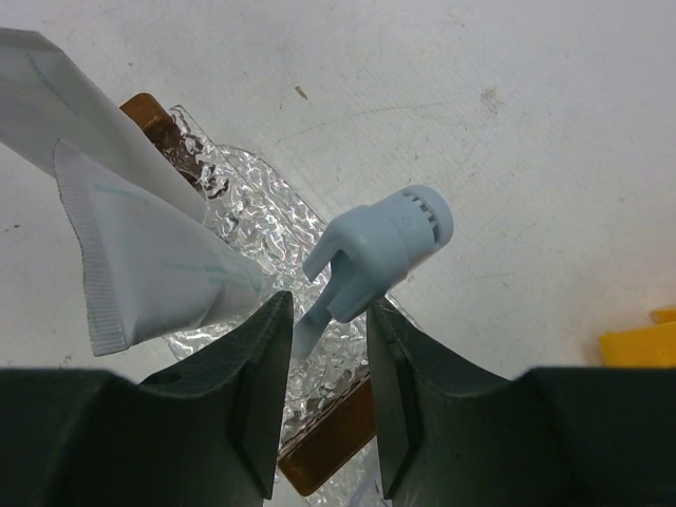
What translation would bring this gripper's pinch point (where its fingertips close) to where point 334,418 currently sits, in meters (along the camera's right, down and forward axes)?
(0.002, 0.049, 0.020)

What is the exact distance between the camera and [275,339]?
10.6cm

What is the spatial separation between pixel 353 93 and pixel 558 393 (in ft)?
0.915

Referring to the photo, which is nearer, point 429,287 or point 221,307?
point 221,307

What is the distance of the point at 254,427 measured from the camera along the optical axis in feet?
0.261

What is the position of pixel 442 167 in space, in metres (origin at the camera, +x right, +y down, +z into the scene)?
(0.070, -0.056, 0.274)

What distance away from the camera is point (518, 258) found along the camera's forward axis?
262mm

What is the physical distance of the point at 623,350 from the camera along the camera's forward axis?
0.219m

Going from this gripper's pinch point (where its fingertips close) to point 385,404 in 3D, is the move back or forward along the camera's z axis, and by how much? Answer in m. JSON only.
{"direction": "back", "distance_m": 0.054}

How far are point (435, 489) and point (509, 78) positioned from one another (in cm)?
29.0

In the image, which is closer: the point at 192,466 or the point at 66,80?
the point at 192,466

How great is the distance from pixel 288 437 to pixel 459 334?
126mm

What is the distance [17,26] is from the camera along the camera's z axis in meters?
0.298

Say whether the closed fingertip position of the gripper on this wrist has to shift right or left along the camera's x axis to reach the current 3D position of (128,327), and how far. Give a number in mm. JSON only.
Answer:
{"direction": "left", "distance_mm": 43}

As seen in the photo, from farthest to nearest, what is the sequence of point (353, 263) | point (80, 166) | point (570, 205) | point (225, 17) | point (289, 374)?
point (225, 17) → point (570, 205) → point (289, 374) → point (80, 166) → point (353, 263)

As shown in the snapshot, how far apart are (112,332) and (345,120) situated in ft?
0.741

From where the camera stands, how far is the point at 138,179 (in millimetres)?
142

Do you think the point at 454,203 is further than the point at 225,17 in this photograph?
No

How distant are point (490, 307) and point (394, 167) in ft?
0.356

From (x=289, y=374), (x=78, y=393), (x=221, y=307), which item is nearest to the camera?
(x=78, y=393)

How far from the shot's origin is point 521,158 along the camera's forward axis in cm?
27.4

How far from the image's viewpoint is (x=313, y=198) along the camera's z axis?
0.272 metres

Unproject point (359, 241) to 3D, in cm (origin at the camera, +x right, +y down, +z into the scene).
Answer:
(0.4, -0.2, 7.0)

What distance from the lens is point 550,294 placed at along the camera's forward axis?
0.258m

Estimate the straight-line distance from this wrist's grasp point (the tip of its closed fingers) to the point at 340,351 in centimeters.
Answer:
10.5

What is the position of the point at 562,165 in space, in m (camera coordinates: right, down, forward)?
(0.150, -0.057, 0.273)

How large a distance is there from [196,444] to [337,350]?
19.8 cm
